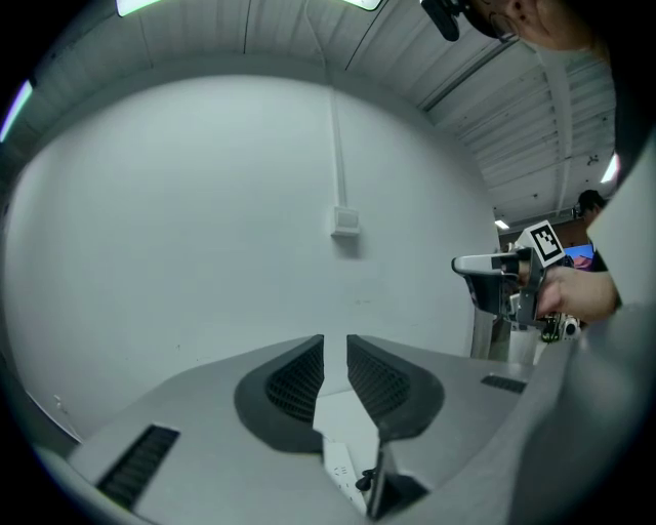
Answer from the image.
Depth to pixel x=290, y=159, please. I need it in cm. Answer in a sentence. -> The distance from the camera to pixel x=290, y=159 is 47.4 cm.
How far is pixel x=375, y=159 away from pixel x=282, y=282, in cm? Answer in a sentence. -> distance from pixel x=375, y=159 to pixel x=282, y=282 is roughly 64.7 cm
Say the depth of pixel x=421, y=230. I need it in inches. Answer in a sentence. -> The camera is separated from pixel x=421, y=230 by 25.9 in.
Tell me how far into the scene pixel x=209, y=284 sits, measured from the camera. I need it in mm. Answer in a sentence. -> Pixel x=209, y=284 appears at a camera distance of 362 mm.
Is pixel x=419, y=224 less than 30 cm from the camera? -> Nope
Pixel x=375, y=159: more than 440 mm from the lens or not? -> Yep
